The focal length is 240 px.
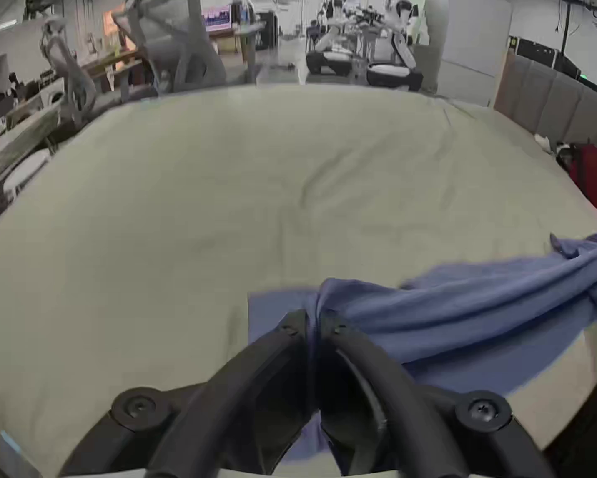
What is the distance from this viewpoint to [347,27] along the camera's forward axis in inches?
97.86

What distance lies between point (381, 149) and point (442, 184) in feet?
0.479

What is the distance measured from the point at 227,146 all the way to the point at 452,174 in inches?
18.07

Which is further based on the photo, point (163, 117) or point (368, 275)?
point (163, 117)

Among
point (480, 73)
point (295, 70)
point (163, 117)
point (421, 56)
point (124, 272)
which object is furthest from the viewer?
point (295, 70)

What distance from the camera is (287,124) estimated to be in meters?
0.522

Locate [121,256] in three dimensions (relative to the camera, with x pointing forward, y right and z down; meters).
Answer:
(0.258, -0.231, 0.029)

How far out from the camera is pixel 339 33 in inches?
102.58

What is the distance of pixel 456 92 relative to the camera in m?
2.322

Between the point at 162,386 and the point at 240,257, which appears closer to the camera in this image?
the point at 162,386

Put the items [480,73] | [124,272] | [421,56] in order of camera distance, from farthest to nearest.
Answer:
[421,56] → [480,73] → [124,272]

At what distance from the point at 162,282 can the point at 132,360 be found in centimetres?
9.4

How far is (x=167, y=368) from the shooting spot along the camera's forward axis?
17.8 cm

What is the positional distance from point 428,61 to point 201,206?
3717 millimetres

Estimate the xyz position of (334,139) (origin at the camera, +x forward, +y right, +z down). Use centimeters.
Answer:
(47.0, 7.6, -21.2)

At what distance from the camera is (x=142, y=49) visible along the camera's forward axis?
0.675 meters

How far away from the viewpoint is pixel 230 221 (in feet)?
0.993

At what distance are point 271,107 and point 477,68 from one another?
10.987 feet

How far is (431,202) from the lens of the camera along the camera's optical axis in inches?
13.15

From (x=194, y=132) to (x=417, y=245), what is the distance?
1.765 ft

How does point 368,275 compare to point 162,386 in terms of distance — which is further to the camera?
point 368,275

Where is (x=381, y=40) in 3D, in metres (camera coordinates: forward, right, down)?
(2.505, 1.206, -2.890)

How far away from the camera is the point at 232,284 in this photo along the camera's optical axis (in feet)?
0.791
